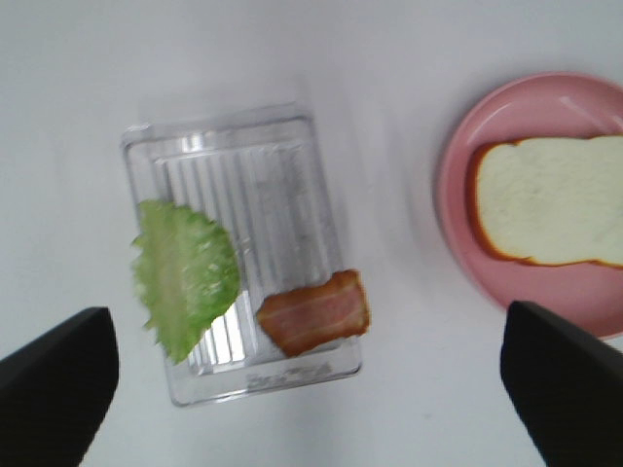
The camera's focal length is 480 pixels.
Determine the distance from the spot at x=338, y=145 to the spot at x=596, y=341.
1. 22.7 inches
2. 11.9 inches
2. 11.9 inches
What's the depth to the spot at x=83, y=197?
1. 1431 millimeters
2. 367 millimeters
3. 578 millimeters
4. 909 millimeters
2. 367 millimeters
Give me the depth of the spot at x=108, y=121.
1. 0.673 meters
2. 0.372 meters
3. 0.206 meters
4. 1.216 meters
2. 0.372 meters
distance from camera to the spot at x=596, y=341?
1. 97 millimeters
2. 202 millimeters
1. 97 millimeters
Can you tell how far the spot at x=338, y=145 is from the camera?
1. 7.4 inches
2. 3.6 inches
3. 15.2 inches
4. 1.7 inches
3. 15.2 inches
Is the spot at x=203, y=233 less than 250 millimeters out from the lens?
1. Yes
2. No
2. No
